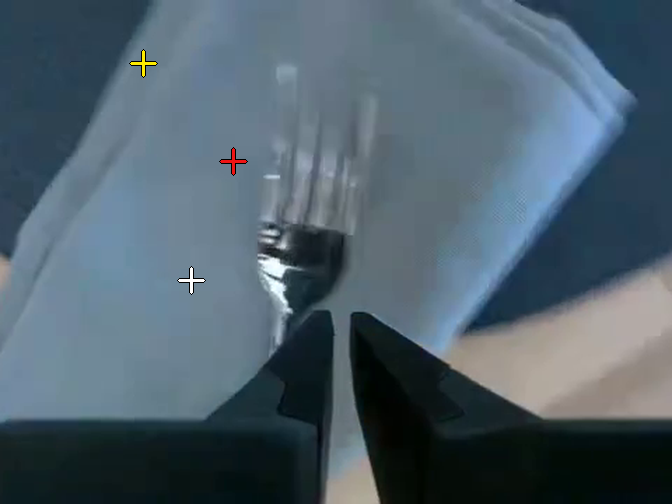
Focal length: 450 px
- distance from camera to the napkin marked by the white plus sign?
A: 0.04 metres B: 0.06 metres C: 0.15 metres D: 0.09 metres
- C: 0.15 metres
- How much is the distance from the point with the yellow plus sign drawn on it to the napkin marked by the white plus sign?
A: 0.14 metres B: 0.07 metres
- B: 0.07 metres
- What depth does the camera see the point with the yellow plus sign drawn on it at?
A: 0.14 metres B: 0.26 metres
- A: 0.14 metres
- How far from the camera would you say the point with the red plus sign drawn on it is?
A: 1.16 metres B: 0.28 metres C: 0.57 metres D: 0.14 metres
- D: 0.14 metres
